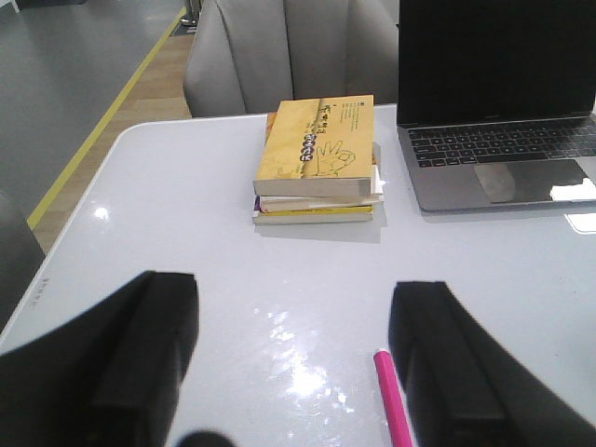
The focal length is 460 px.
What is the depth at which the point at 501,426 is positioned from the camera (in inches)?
2.71

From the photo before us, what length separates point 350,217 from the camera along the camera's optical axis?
22.68 inches

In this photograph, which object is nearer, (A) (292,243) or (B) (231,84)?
(A) (292,243)

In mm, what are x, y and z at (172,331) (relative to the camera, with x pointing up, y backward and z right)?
(-25, -90, -25)

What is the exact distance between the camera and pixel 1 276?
667 mm

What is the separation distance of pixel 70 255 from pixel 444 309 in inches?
22.75

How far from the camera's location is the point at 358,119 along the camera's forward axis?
0.645 metres

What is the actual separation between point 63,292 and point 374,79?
28.98 inches

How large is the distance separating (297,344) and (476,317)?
180mm

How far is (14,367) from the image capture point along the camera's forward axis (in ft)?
0.238

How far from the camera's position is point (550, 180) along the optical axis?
59.8 centimetres

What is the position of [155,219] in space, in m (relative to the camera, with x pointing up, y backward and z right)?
(-0.022, -0.621, -0.195)

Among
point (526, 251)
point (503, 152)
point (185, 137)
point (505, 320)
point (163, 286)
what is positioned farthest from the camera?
point (185, 137)

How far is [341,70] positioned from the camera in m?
1.042

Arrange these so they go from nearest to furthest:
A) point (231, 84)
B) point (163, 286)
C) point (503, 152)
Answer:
point (163, 286), point (503, 152), point (231, 84)

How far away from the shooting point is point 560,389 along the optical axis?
0.395m

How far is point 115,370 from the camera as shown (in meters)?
0.080

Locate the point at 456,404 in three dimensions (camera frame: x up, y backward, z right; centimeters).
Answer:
(-3.2, -7.3, 2.5)

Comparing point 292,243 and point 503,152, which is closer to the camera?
point 292,243

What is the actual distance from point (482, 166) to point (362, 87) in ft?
1.497

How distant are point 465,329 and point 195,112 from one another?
0.941 meters

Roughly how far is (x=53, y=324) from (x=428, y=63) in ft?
1.967
